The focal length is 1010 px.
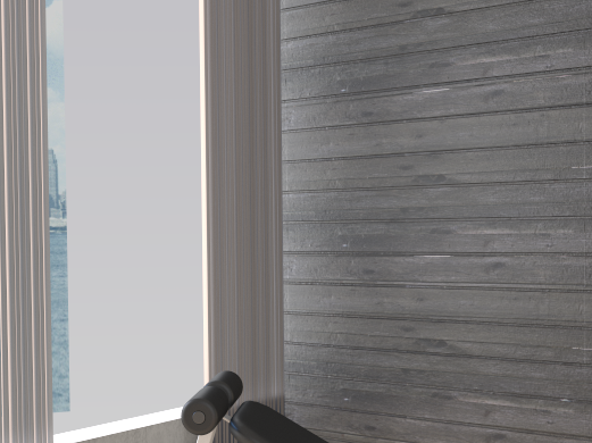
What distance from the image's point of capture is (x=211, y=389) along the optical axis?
2280mm

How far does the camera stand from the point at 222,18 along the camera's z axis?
15.3ft

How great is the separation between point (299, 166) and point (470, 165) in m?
0.76

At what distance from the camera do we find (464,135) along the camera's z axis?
3.76 meters

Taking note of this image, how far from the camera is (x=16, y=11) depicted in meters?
3.70

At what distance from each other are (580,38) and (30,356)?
226 centimetres

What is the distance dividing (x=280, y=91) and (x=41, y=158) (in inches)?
63.6

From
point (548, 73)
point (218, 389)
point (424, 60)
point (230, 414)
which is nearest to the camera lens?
point (218, 389)

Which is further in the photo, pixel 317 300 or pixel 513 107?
pixel 317 300

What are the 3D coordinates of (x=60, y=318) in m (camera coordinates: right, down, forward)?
(-7.78, 3.21, 32.81)

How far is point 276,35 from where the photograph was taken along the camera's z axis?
5002 mm

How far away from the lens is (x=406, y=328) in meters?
3.90

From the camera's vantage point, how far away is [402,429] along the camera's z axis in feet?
12.8

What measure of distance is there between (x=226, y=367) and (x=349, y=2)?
1.73 meters

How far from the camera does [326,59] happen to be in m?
4.11

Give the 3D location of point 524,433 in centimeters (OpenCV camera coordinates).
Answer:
(81, 75, 363)

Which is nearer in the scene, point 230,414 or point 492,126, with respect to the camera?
point 492,126

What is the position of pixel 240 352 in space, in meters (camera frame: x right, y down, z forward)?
(-0.26, 0.62, 4.72)

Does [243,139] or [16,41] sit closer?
[16,41]

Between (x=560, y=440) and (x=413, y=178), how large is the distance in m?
1.09

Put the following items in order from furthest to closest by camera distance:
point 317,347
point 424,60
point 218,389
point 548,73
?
1. point 317,347
2. point 424,60
3. point 548,73
4. point 218,389

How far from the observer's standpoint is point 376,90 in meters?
3.98

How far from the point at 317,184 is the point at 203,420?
2091mm
